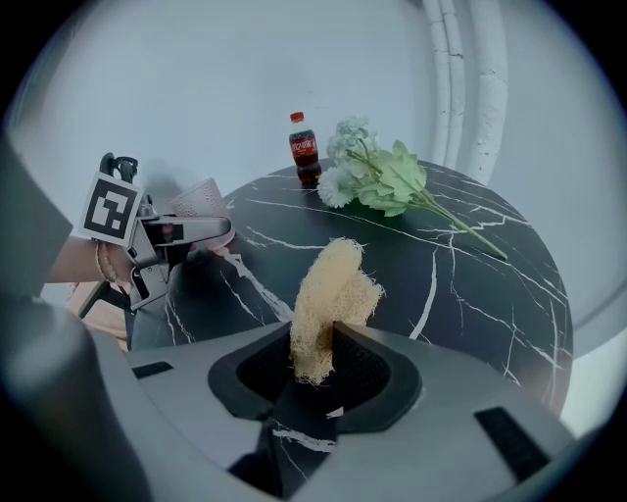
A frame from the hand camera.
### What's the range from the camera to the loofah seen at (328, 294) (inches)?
I'd say 4 inches.

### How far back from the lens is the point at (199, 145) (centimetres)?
About 53 centimetres.

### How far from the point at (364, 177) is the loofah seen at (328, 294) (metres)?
I get 0.16 metres.

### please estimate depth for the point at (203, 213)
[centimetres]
I'd estimate 17 centimetres.

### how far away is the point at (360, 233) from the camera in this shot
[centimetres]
Close to 18 centimetres.

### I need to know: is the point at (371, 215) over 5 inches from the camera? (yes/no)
yes

